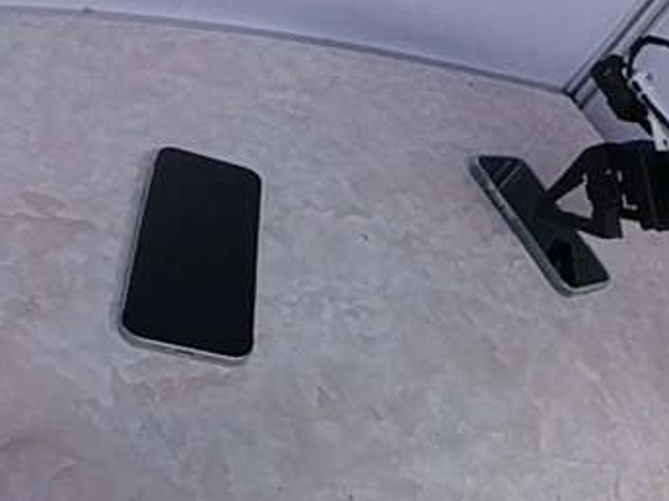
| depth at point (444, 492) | 34.9 centimetres |
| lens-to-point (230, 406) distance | 33.2 centimetres |
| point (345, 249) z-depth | 44.9 centimetres |
